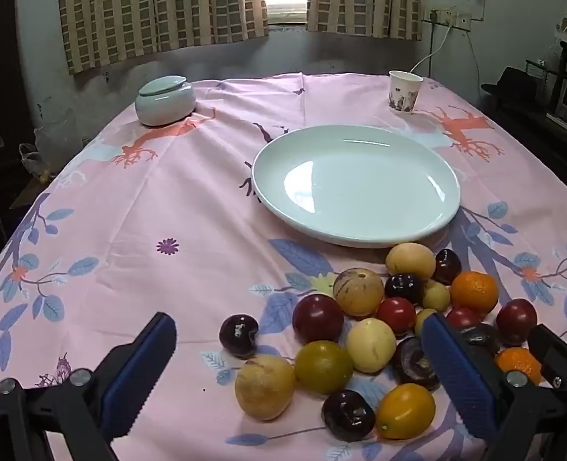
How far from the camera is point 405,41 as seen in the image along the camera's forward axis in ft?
3.482

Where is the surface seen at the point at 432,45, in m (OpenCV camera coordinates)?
(0.658, -0.830, 1.054)

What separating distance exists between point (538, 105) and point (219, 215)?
56.22 inches

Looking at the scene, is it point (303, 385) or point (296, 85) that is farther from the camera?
point (296, 85)

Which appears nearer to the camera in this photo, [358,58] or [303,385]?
[303,385]

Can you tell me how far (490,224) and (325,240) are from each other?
216mm

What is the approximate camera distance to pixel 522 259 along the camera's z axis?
265 mm

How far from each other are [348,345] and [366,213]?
174 millimetres

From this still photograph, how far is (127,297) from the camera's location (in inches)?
10.46

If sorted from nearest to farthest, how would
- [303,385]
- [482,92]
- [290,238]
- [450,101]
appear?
[303,385]
[290,238]
[450,101]
[482,92]

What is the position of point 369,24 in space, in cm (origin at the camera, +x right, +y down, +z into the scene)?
(30.9, -76.0, 90.3)

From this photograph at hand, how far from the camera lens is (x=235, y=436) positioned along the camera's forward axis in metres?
0.166

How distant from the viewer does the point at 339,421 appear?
0.158 meters

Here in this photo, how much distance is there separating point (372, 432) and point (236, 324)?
0.126 m

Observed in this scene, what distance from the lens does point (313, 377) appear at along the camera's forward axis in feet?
0.592

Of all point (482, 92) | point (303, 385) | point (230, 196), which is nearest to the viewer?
point (303, 385)

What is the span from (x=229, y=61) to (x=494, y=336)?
131.4cm

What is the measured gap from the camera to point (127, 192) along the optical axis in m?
0.398

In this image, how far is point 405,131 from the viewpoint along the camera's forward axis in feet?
1.650

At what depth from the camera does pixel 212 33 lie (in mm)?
938

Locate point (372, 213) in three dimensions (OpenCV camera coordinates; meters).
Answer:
(0.101, -0.019, 0.333)

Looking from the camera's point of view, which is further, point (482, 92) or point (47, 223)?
point (482, 92)

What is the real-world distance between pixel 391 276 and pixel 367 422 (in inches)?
5.76
